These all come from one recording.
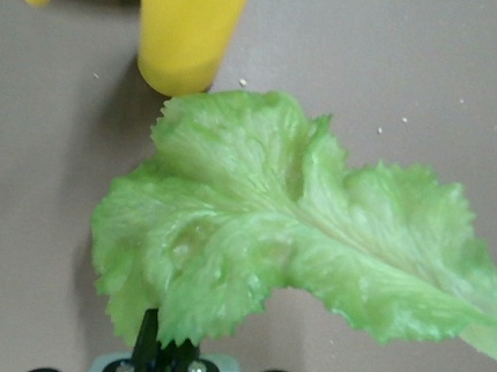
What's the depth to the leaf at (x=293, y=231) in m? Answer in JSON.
{"estimate_m": 0.156}
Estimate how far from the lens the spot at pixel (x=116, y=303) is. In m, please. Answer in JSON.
{"estimate_m": 0.163}
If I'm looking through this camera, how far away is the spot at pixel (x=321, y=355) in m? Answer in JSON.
{"estimate_m": 0.241}
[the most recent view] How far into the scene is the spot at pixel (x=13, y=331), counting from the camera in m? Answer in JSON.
{"estimate_m": 0.204}
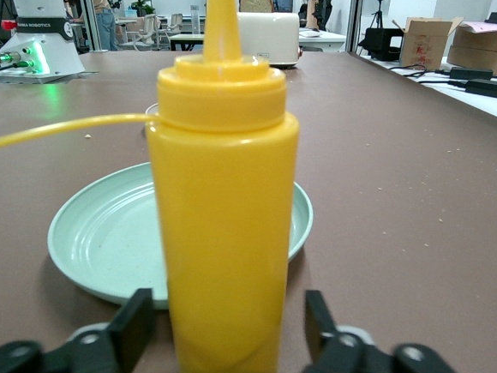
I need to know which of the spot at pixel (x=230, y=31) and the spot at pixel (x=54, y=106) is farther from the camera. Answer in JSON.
{"estimate": "spot at pixel (x=54, y=106)"}
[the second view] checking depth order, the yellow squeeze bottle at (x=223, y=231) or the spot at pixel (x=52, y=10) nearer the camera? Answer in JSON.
{"estimate": "yellow squeeze bottle at (x=223, y=231)"}
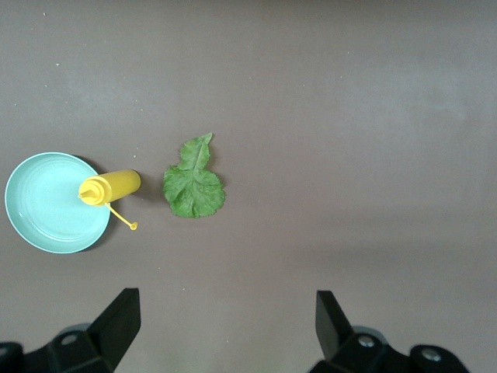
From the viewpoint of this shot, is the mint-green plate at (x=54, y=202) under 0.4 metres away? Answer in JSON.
{"estimate": false}
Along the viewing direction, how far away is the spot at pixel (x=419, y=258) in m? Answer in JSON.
{"estimate_m": 0.632}
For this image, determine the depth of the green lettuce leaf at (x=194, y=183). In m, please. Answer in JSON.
{"estimate_m": 0.587}
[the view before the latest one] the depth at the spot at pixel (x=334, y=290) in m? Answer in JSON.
{"estimate_m": 0.222}
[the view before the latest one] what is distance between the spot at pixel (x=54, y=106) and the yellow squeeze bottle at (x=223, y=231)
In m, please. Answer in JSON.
{"estimate_m": 0.686}
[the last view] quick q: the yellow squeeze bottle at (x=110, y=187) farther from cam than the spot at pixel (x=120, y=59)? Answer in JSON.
{"estimate": false}
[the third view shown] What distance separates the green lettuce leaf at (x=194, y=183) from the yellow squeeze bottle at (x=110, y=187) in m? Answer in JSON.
{"estimate_m": 0.165}
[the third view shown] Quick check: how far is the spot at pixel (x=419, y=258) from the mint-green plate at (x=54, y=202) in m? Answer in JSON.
{"estimate_m": 0.758}
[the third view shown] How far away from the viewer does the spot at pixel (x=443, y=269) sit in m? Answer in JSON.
{"estimate_m": 0.637}
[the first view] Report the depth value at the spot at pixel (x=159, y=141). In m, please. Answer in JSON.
{"estimate_m": 0.176}
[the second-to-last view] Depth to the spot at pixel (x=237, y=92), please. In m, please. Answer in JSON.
{"estimate_m": 0.080}
